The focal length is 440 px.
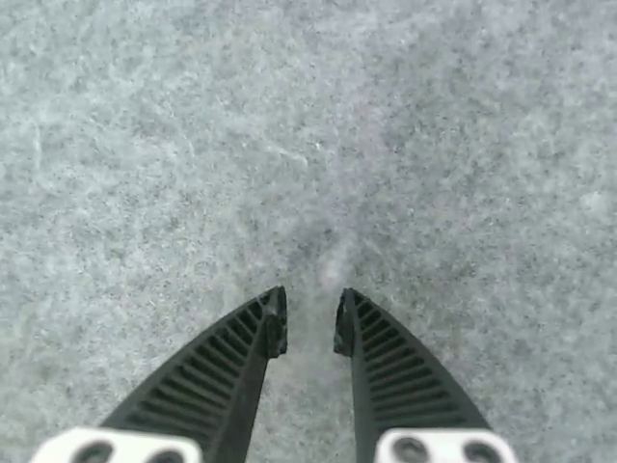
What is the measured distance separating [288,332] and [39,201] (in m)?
0.110

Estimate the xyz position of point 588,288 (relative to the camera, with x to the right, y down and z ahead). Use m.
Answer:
(0.093, 0.020, 0.144)

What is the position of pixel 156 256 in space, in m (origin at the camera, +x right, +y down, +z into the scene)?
(-0.055, 0.011, 0.163)

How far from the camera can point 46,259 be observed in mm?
167

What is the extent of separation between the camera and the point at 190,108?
171 millimetres

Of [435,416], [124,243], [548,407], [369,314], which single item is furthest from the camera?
[124,243]

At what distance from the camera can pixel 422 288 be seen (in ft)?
0.490

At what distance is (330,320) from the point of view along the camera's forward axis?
151mm

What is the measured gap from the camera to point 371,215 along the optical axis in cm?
15.6

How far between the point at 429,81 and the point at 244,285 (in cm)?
10.0

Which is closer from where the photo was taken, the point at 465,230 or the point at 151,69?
the point at 465,230

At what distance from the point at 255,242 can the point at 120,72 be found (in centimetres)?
8.9

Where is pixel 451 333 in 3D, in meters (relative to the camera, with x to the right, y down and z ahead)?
(0.049, 0.035, 0.146)

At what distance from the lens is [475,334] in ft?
0.477

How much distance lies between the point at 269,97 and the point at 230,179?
1.37 inches

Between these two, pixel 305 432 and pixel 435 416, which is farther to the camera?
pixel 305 432

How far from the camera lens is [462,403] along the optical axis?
84 mm

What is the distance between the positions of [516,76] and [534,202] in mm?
46

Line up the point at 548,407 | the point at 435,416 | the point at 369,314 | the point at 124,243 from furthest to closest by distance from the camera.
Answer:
the point at 124,243 > the point at 548,407 > the point at 369,314 > the point at 435,416

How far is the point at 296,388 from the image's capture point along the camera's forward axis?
148mm

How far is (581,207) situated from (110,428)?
0.496ft

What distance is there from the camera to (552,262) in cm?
14.6
